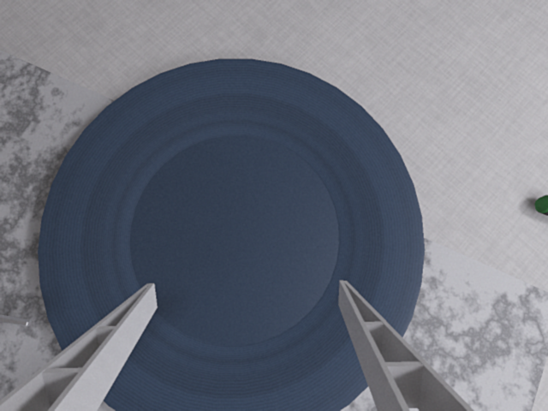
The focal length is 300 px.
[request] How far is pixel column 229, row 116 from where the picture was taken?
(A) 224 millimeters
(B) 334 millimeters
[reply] A
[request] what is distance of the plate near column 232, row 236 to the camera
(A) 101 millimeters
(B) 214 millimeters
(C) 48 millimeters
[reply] B
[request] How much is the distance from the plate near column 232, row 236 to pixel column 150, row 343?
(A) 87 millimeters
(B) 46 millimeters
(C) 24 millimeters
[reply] A
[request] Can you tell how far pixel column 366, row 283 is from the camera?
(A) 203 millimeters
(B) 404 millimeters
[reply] A
